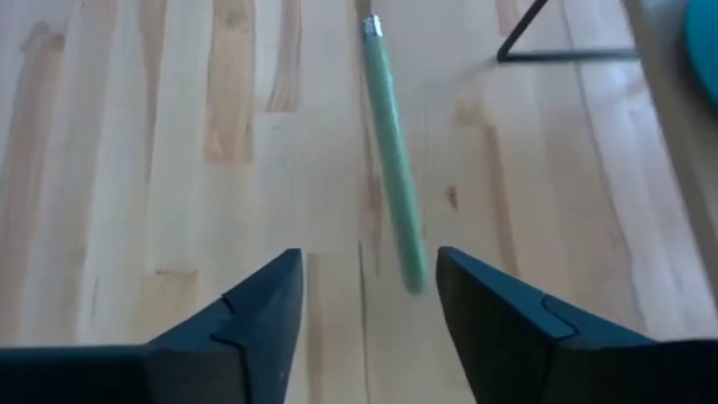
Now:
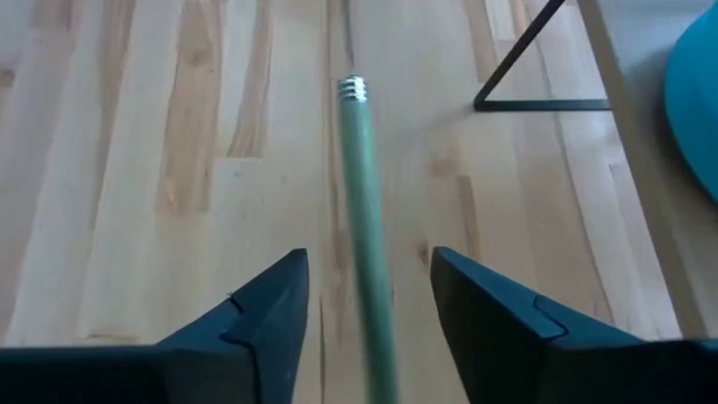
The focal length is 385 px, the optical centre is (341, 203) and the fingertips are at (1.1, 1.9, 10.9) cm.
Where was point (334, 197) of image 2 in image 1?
[367, 144]
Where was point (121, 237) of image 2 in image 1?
[175, 186]
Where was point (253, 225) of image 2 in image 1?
[294, 174]
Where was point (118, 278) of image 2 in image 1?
[176, 221]
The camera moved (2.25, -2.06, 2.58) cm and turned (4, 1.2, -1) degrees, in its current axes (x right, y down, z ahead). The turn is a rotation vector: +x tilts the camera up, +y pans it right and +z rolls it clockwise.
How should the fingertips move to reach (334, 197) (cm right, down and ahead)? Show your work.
Match in image 1: (367, 144)
Lens distortion: small
Corrected for the turn = (367, 144) rotated by (-4, -1.2, 1) degrees = (360, 172)
Parallax in x = 360 − 334 = 26 px
Pixels from centre = 360 − 341 = 19 px
Depth = (focal length × move right − pixels from centre × move ahead) / parallax = (385 × 2.25 − 19 × 2.58) / 26 = (866.25 − 49.02) / 26 = 817.23 / 26 = 31.4 cm
Right of the camera = (x − centre x) × depth / focal length = (334 − 341) × 31.4 / 385 = -0.6 cm
Down from the camera = (y − centre y) × depth / focal length = (197 − 203) × 31.4 / 385 = -0.5 cm
Offset = (right, down, depth) − fingertips = (-0.6, -0.5, 31.4) − (1.1, 1.9, 10.9) = (-1.7, -2.4, 20.5) cm
Would the fingertips close on that exact spot? no
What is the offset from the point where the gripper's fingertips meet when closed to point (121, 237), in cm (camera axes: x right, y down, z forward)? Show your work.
Match in image 1: (175, 186)
Lens distortion: small
Corrected for the turn = (175, 186) rotated by (-4, -1.2, 1) degrees = (166, 210)
Parallax in x = 166 − 121 = 45 px
Pixels from centre = 166 − 341 = -175 px
Depth = (focal length × move right − pixels from centre × move ahead) / parallax = (385 × 2.25 − (-175) × 2.58) / 45 = (866.25 − (-451.5)) / 45 = 1317.75 / 45 = 29.3 cm
Right of the camera ≈ -17.0 cm
Down from the camera ≈ 2.6 cm
Offset = (right, down, depth) − fingertips = (-17.0, 2.6, 29.3) − (1.1, 1.9, 10.9) = (-18.1, 0.7, 18.4) cm
Would the fingertips close on that exact spot? no
